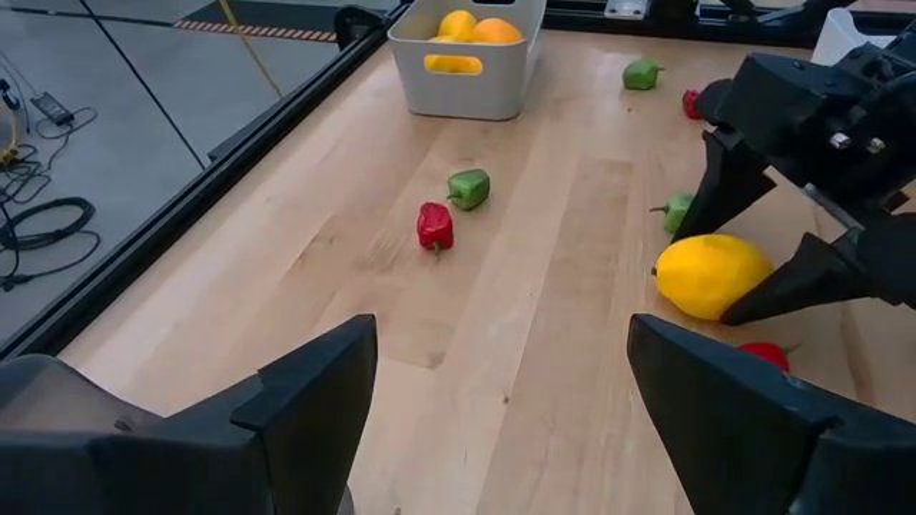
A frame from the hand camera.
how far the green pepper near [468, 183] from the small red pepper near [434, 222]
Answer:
Roughly 5.1 cm in a straight line.
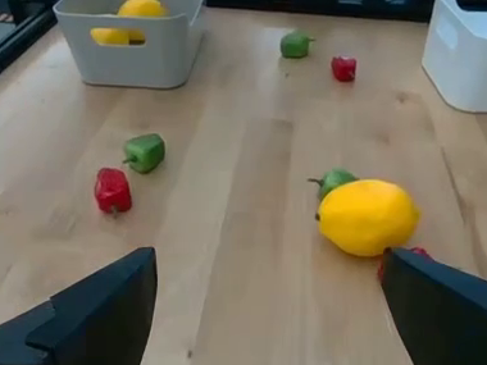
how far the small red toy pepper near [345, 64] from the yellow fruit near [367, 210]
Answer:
Roughly 25.5 cm in a straight line.
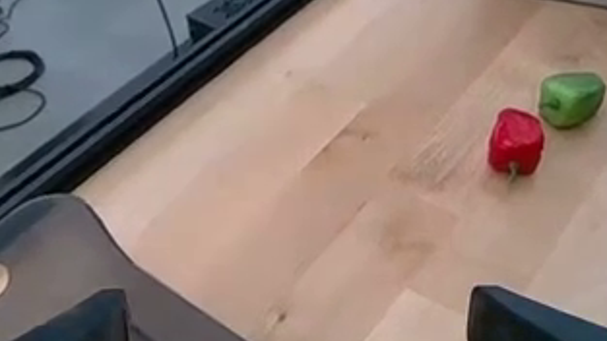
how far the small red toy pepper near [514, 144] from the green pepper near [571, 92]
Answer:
Roughly 5.5 cm in a straight line.
